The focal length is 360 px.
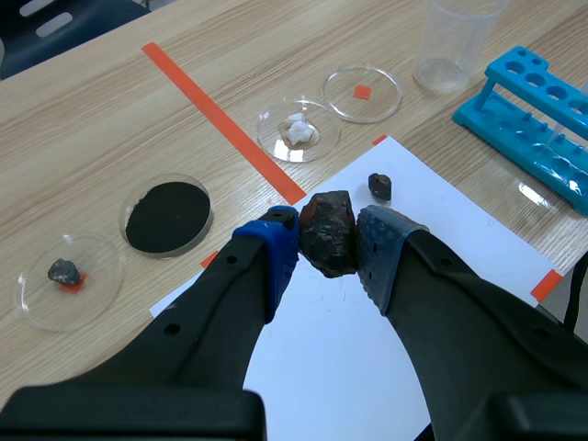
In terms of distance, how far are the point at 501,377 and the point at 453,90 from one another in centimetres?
42.5

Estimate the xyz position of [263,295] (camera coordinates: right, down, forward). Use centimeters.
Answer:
(-1.1, 2.2, 11.8)

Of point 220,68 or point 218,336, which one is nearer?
point 218,336

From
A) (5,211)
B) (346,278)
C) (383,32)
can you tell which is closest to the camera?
(346,278)

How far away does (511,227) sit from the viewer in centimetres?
33.8

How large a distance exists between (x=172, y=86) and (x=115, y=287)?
25.8 cm

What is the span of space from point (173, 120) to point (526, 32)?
47.1cm

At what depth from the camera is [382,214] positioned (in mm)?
129

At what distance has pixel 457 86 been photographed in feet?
1.384

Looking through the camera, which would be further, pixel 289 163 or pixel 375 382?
pixel 289 163

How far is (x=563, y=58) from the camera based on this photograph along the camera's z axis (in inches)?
17.66

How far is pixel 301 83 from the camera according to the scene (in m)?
0.439

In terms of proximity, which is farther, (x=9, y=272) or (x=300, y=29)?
(x=300, y=29)

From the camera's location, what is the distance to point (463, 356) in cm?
8.6

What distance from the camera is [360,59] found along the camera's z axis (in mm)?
457

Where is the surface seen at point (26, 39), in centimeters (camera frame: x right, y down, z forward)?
(-72.0, -49.8, 95.1)

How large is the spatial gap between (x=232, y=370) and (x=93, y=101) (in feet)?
1.490

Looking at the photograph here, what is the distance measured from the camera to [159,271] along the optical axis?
1.073ft

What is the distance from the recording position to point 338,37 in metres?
0.480

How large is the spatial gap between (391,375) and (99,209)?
1.030 ft

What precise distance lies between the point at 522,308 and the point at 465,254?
0.269m

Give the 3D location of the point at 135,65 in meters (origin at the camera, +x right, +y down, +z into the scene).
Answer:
(-0.210, -0.210, 0.465)

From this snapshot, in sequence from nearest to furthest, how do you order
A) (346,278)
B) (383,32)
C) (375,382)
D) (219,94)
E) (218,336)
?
(218,336) < (375,382) < (346,278) < (219,94) < (383,32)
